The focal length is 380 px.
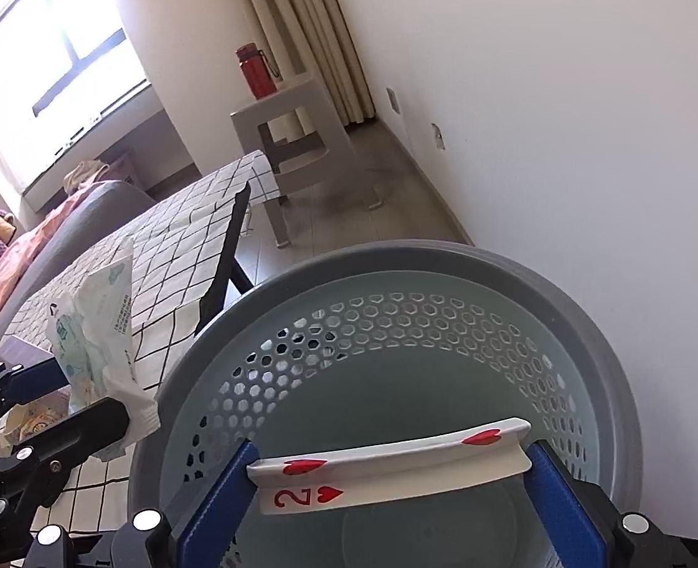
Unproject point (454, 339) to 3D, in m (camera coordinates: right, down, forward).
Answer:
(0.074, 0.038, 0.259)

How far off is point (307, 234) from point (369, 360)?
3.235ft

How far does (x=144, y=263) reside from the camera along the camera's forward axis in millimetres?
454

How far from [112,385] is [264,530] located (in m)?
0.183

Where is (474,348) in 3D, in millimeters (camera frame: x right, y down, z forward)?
(86, 44, 251)

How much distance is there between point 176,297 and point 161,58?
1995 millimetres

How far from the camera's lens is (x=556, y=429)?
18.5 centimetres

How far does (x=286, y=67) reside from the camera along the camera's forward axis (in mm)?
1617

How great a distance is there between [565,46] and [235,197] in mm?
400

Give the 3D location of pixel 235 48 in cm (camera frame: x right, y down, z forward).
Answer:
(-61.7, -123.8, 166.3)

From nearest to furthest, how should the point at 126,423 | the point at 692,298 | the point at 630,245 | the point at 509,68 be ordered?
1. the point at 126,423
2. the point at 692,298
3. the point at 630,245
4. the point at 509,68

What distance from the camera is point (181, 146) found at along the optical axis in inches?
92.37

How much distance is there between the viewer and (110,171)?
2.029 meters

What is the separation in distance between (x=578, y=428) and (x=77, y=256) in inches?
46.65

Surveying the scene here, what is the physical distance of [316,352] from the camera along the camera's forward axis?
0.948 feet

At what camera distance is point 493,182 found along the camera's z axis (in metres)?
0.567

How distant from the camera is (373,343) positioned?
0.292m

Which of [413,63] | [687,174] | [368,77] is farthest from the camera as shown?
[368,77]

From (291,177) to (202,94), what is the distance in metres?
1.165

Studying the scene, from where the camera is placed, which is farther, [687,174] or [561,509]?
[687,174]

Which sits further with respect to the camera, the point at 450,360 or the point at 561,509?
the point at 450,360

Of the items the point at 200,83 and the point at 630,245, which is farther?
the point at 200,83

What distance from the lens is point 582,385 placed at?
14.6 centimetres
